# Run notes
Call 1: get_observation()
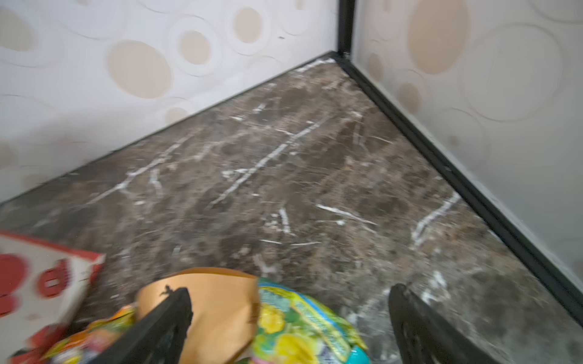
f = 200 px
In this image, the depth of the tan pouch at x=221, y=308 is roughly 206mm.
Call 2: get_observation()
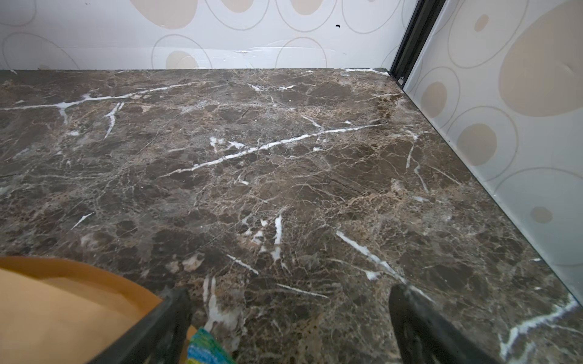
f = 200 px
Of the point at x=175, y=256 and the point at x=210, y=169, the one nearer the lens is the point at x=175, y=256.
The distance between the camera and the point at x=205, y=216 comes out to 188mm.
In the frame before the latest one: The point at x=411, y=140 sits 341mm from the camera.
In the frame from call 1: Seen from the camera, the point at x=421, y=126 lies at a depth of 388mm.
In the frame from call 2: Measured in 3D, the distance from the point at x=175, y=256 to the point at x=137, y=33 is 371mm.
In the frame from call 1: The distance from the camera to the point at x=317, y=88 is 425mm.
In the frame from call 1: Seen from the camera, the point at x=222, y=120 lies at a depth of 430mm.
